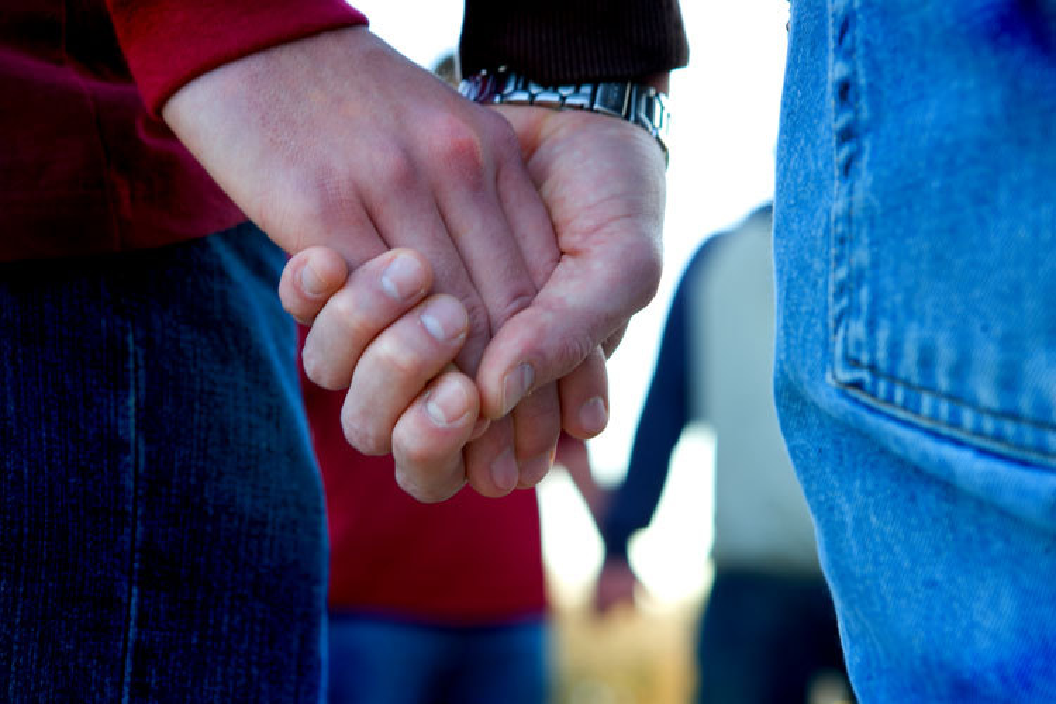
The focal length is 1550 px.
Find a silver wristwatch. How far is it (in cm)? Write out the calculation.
Position in the image: (575, 97)
Edges: (462, 80), (670, 117)
Span in pixels = √((670 − 462)² + (117 − 80)²) = 211 px
Physical span ≈ 6.6 cm
Depth = focal length × physical span ÷ span in pixels = 1550 × 6.6 ÷ 211 = 48.5 cm
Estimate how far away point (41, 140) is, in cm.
39.1
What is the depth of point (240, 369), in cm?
43.6
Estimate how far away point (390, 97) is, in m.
0.406
